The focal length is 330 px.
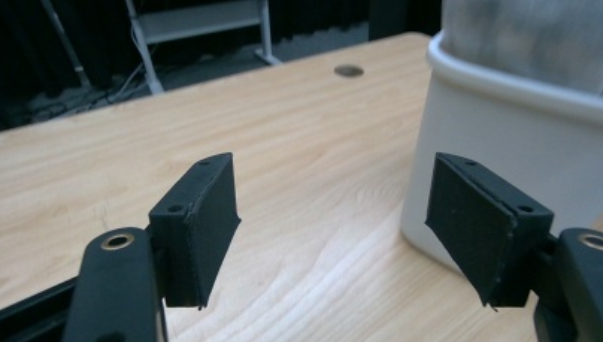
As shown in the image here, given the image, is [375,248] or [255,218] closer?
[375,248]

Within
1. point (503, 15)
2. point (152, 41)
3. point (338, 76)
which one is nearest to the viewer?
point (503, 15)

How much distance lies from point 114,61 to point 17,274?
2.043m

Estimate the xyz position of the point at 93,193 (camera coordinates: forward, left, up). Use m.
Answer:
(0.317, 0.203, -0.022)

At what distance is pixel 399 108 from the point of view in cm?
44.3

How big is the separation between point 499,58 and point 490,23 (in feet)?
0.067

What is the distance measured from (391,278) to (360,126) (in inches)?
8.40

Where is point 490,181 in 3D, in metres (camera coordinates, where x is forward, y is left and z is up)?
(0.082, -0.048, -0.003)

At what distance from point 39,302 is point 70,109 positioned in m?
2.060

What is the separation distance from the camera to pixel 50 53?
5.756ft

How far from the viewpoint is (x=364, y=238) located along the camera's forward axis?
0.896 feet

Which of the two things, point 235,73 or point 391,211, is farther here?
point 235,73

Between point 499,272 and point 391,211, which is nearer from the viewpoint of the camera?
point 499,272

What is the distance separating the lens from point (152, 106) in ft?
1.465

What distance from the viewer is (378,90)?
48.2 centimetres

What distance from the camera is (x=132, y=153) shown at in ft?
1.200

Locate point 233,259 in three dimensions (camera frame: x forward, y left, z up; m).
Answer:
(0.259, 0.054, -0.070)

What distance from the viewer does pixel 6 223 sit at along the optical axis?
28.9 centimetres

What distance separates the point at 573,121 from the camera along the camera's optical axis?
0.160m

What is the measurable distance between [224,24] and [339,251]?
2.051 metres

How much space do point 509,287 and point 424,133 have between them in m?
0.159

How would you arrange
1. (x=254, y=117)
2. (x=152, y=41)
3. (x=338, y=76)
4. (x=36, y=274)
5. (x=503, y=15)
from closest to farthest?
(x=503, y=15) → (x=36, y=274) → (x=254, y=117) → (x=338, y=76) → (x=152, y=41)

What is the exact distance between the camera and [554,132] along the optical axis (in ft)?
0.548
